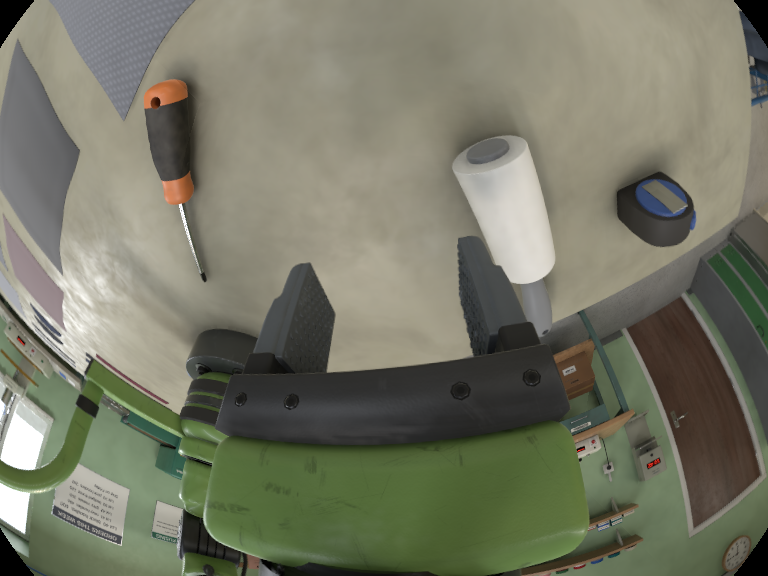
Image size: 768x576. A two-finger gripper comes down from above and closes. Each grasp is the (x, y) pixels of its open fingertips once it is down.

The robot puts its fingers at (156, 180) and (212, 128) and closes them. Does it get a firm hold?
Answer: Yes

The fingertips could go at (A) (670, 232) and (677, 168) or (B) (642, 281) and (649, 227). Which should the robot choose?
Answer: A

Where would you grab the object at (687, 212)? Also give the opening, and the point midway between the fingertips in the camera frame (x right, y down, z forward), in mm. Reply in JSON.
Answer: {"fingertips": [[634, 246], [686, 179]], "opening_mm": 89, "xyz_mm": [250, -67, 147]}

